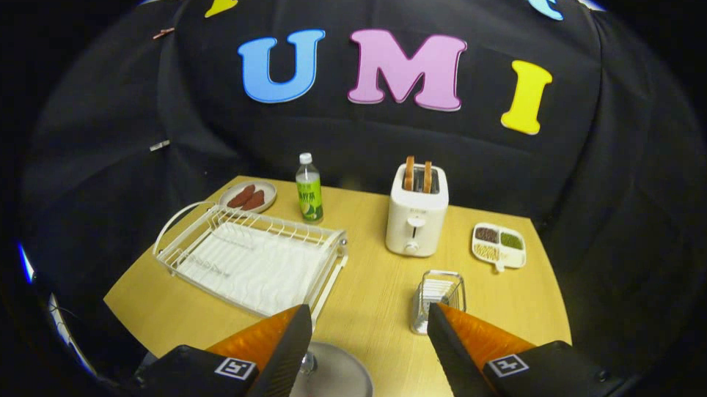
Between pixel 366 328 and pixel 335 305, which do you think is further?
pixel 335 305

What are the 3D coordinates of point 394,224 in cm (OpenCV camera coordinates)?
(8.3, 6.1, 48.5)

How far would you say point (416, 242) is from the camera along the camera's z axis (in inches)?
18.96

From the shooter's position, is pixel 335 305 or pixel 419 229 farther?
pixel 419 229

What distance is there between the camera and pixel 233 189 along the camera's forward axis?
75.8cm

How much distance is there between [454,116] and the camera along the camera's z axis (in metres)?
0.639

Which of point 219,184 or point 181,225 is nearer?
point 181,225

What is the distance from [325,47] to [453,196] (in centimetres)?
70.8

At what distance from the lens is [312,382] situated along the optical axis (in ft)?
0.822

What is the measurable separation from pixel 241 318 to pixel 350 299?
0.704ft

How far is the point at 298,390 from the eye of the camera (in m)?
0.236

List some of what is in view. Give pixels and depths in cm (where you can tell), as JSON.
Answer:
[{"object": "green-labelled bottle", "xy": [309, 190], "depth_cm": 55.7}, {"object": "small wire basket", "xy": [441, 294]}, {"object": "white wire dish rack", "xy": [255, 258]}, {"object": "grey plate", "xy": [336, 387], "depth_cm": 24.2}, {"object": "white toaster", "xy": [416, 219], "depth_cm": 45.0}]

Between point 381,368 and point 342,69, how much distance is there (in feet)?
2.682

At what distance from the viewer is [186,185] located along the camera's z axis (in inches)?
34.57

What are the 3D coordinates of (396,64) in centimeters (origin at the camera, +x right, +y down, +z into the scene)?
(11.3, -44.7, 58.5)

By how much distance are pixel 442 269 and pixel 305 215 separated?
36.0cm

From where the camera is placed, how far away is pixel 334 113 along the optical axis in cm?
70.5

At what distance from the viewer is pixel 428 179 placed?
0.485 m
